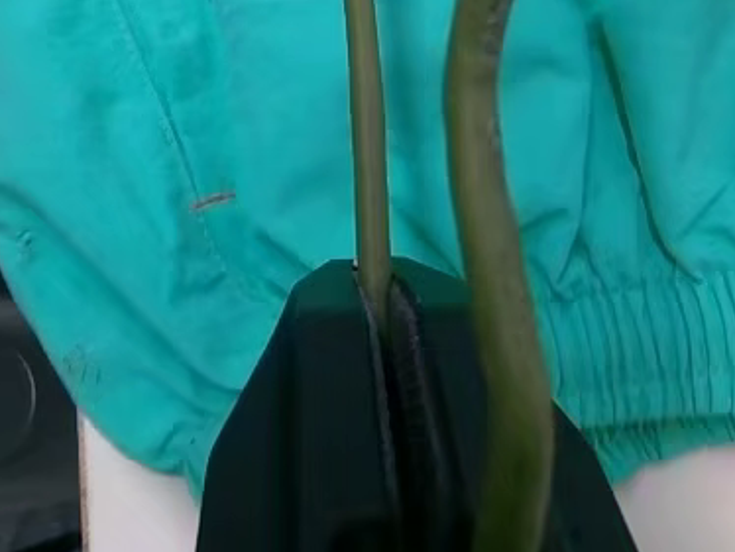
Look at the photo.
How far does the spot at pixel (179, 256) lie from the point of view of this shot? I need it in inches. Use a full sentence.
Along the camera's viewing axis, the spot at pixel (179, 256) is 6.0 inches out.
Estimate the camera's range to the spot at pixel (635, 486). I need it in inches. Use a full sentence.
Measured from the camera, the spot at pixel (635, 486) is 6.7 inches away.
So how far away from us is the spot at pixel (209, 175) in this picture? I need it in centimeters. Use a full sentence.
The camera sees the spot at pixel (209, 175) at a depth of 15.4 centimeters.
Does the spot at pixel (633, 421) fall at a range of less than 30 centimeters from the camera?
yep
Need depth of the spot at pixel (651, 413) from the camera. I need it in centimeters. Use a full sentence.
The camera is separated from the spot at pixel (651, 413) by 15.6 centimeters.
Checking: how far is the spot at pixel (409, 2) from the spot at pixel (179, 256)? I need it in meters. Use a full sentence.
The direct distance between the spot at pixel (409, 2) and the spot at pixel (179, 256) works out to 0.069 meters.
